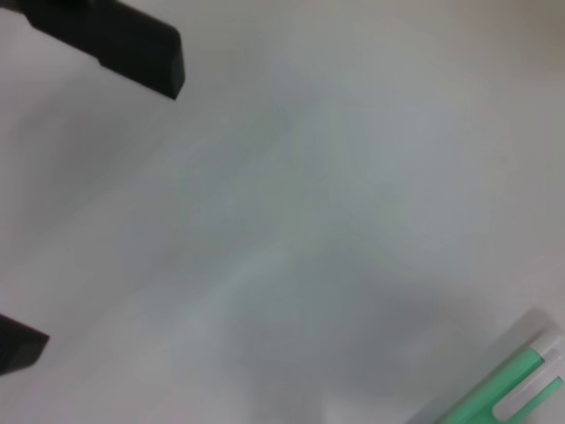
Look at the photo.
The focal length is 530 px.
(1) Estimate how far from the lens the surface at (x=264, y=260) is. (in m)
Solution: 0.207m
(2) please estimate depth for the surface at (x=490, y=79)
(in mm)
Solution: 210mm
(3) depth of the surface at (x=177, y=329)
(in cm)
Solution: 20.6cm
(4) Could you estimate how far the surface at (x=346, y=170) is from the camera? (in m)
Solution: 0.209m
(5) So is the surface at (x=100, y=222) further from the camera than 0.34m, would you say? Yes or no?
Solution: no
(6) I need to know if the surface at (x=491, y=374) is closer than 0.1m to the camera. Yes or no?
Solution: no
